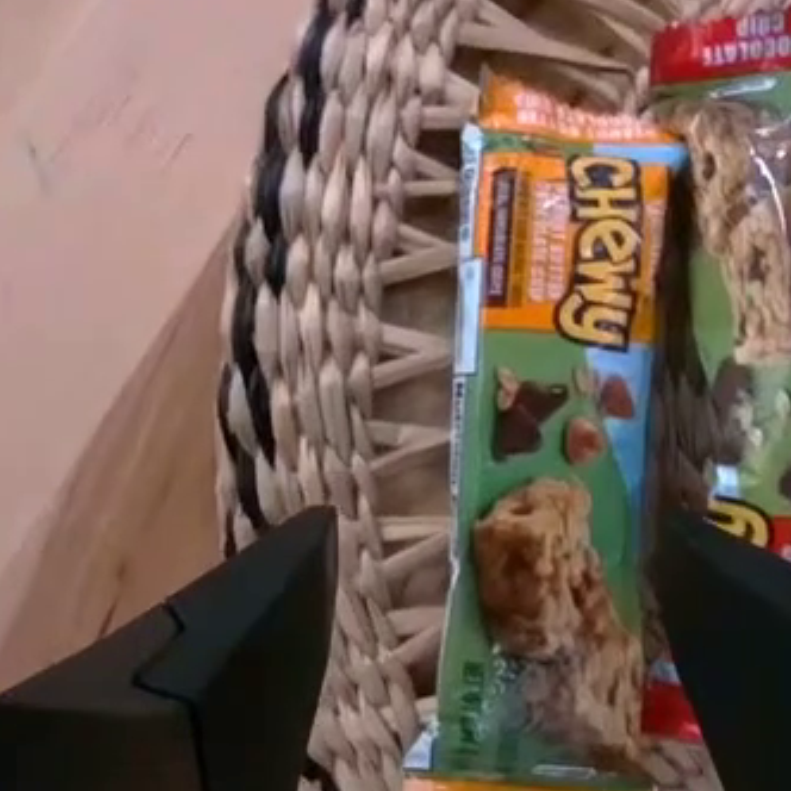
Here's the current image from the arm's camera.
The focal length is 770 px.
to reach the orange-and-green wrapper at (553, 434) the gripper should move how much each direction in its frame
right 0.8 centimetres / up 0.9 centimetres / forward 2.3 centimetres
